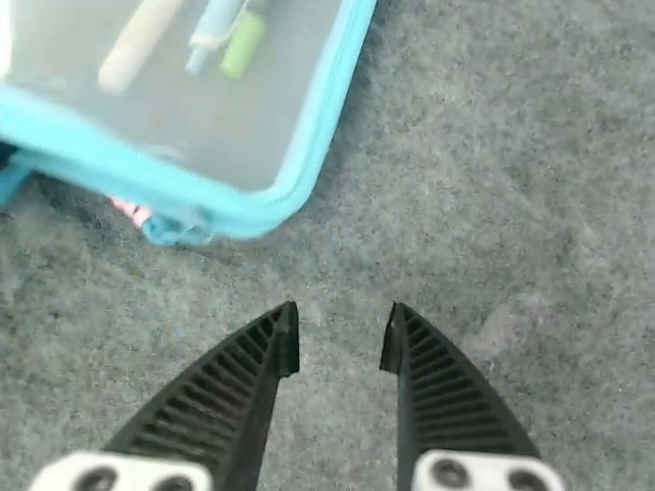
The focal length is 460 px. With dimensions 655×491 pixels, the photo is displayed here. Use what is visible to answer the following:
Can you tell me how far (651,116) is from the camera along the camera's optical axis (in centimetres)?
21.1

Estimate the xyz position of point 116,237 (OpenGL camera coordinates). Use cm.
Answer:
(-8.5, 0.1, -19.2)

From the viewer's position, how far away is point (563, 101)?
20.9 cm

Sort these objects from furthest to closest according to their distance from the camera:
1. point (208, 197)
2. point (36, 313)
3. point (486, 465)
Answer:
point (36, 313) → point (208, 197) → point (486, 465)

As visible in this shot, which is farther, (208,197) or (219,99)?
(219,99)

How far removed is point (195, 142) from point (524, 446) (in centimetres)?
16.5

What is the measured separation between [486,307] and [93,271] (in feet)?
0.54

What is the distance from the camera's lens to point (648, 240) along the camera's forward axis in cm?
20.7

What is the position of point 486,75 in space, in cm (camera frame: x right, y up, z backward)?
(7.3, 7.4, -20.7)

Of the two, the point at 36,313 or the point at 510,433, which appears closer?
the point at 510,433

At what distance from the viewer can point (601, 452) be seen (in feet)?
0.65

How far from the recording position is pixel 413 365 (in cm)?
10.6

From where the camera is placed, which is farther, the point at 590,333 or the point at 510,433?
the point at 590,333

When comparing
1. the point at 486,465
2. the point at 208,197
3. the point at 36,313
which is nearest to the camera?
the point at 486,465

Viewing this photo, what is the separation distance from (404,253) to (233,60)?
0.11 metres

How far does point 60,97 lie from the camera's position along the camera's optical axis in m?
0.20

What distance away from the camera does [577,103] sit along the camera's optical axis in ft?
0.69

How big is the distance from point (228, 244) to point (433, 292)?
8.9 cm

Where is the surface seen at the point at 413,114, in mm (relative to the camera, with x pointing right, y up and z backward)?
(40, 56, -204)

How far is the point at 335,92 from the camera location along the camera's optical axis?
18.4 centimetres

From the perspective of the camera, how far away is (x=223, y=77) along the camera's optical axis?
0.20 metres

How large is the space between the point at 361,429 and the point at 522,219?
113 mm
